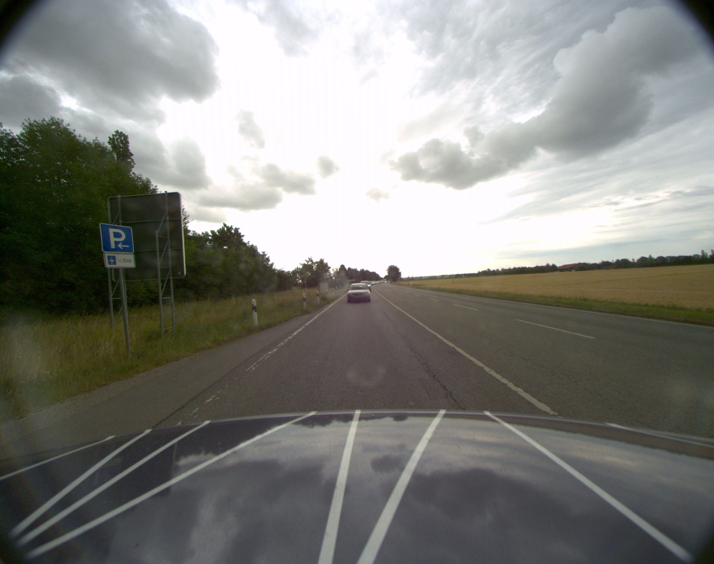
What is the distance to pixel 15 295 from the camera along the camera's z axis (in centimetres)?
996

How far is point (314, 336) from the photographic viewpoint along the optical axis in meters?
7.94

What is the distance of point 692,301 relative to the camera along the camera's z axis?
12.2 meters

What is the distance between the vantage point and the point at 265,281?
1307 inches

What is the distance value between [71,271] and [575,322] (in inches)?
825

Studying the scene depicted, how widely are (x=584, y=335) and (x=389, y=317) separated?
256 inches

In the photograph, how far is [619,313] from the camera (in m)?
9.62

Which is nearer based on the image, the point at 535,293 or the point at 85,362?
the point at 85,362

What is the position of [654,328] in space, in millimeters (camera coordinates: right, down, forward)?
(8742, 1293, 7389)

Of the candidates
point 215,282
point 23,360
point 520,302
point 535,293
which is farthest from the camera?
point 215,282

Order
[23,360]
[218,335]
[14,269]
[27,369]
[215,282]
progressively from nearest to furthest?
[27,369] < [23,360] < [218,335] < [14,269] < [215,282]

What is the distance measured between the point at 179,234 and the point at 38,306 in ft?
27.9

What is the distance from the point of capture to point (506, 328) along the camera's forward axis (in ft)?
26.2

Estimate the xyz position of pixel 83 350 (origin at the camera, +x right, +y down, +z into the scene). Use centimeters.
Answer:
(-684, 162, 623)

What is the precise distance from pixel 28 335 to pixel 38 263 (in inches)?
163

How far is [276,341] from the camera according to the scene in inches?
296

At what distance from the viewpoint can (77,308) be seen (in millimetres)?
11953

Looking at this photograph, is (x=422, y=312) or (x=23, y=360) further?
(x=422, y=312)

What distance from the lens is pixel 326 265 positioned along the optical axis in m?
74.1

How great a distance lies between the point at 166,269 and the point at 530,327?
1216cm

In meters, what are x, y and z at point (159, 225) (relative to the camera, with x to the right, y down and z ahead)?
(-6.49, -1.94, 8.17)

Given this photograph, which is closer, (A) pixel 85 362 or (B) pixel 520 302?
(A) pixel 85 362

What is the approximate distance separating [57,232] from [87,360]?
10.8 metres
